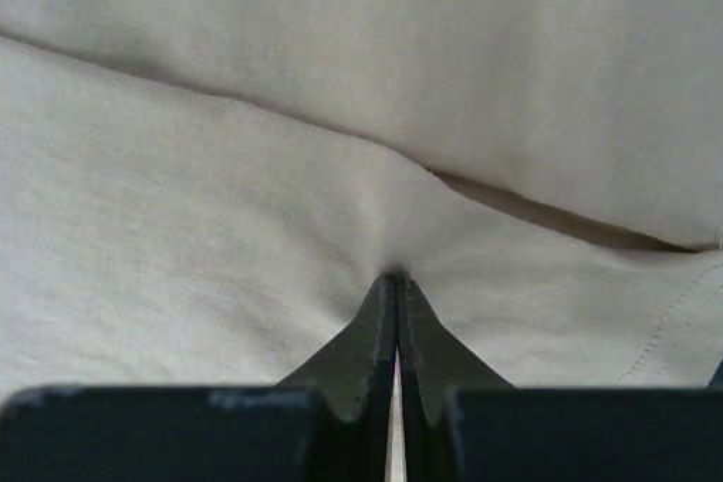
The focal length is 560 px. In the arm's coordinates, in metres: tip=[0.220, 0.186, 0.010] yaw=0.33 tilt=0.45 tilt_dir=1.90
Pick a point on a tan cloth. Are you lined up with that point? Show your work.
Tan cloth: pixel (618, 50)
Where the gripper would land: (395, 280)
Error right in the picture: about 0.053 m
Error up in the picture: about 0.061 m
Picture right, in the arm's axes = (cos(yaw), sin(yaw)) = (cos(0.33), sin(0.33)) = (0.946, 0.324)
Picture up, in the arm's axes = (-sin(yaw), cos(yaw)) = (-0.324, 0.946)
Move = error right * picture right + error up * picture up = 0.053 * (0.946, 0.324) + 0.061 * (-0.324, 0.946) = (0.030, 0.075) m
New position = tip + move = (0.220, 0.186) + (0.030, 0.075) = (0.250, 0.261) m
Length of the move = sqrt(0.030^2 + 0.075^2) = 0.081 m
Lined up (within 0.02 m)? 0.081 >= 0.02, so no
